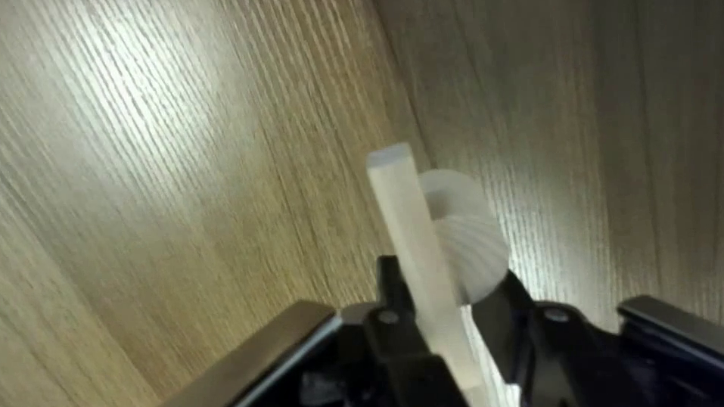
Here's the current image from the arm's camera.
Judging by eye, the pale wooden block @ column 407, row 211 is 134 mm from the camera.
The distance between the lens and the point at column 130, row 378 is 310 mm.
The distance from the camera to the point at column 418, row 37 is 236 mm.
Comparing how far the point at column 439, row 324 and the point at column 511, row 51 are from the camera, the nearer is the point at column 439, row 324.
From where the picture was taken, the point at column 260, row 39 is about 230 mm away.
